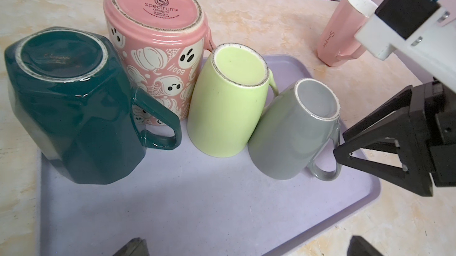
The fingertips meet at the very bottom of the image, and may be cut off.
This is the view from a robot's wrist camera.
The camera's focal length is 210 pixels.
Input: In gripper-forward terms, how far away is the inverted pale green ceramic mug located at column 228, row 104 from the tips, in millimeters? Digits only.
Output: 119
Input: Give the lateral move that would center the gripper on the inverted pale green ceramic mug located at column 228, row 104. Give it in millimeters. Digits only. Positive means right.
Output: -15
